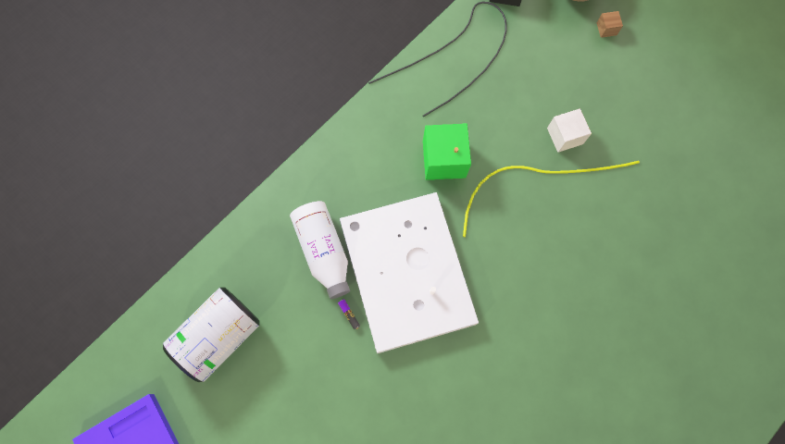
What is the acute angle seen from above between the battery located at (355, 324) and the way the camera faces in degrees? 36 deg
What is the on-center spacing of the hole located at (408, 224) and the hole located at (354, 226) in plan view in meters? 0.076m
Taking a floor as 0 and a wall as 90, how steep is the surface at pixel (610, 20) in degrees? 1 deg
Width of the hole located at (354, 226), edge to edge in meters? 0.014m
